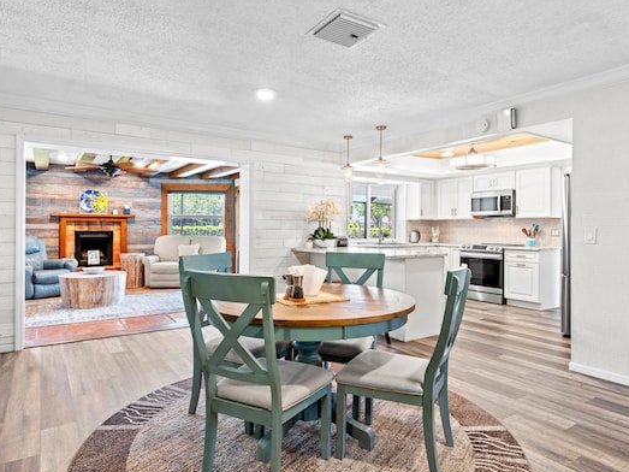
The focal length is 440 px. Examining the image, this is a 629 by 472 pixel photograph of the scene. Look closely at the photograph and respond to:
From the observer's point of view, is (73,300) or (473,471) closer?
(473,471)

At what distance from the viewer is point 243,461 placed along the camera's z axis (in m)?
2.11

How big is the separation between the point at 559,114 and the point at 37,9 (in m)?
3.72

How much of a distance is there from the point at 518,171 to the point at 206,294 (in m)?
6.13

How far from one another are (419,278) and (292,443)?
8.41 feet

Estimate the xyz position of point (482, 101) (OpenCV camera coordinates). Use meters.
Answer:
(1.51, -1.20, 3.94)

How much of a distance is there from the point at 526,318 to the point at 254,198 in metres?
3.71

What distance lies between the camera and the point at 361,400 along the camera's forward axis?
280cm

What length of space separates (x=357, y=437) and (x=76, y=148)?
3.90 metres

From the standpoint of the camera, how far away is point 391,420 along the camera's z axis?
256 centimetres

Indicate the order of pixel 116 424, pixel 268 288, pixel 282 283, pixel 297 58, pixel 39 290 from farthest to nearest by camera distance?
pixel 39 290 > pixel 282 283 > pixel 297 58 > pixel 116 424 > pixel 268 288

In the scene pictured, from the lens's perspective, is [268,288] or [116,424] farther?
[116,424]

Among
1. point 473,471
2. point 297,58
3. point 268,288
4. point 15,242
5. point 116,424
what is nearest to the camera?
point 268,288

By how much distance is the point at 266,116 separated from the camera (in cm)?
455

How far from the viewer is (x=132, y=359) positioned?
374 cm

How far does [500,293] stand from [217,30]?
5544 millimetres

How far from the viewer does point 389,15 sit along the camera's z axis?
2.40 metres

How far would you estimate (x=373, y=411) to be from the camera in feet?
8.61

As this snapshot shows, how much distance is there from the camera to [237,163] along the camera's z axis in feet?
17.5

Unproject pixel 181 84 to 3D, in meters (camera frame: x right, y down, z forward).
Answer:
(-1.10, -1.24, 3.60)

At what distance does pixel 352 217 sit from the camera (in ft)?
25.3

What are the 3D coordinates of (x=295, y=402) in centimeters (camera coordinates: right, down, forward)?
(-8, 70, 185)

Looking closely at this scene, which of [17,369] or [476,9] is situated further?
[17,369]
